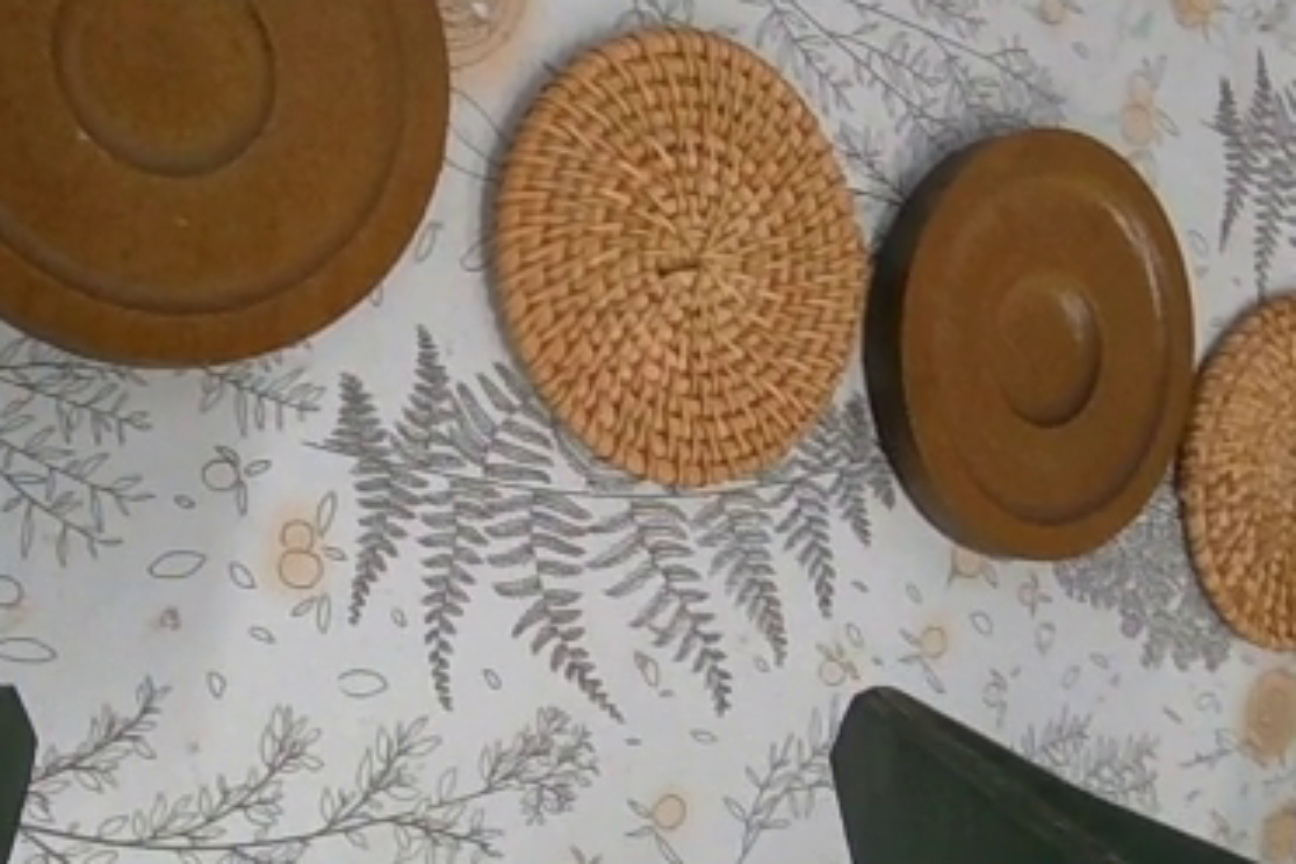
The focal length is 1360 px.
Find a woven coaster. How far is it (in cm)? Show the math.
Pixel: (681, 266)
Edge pixels: (607, 46), (749, 472)
Apparent span = sqrt((749 - 607)^2 + (472 - 46)^2) = 449 px
True span ≈ 9.7 cm
Distance from the camera = focal length * true span / apparent span = 1360 * 9.7 / 449 = 29.4 cm
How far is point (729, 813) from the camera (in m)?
0.32
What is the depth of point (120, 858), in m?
0.25
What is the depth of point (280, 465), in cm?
26.2
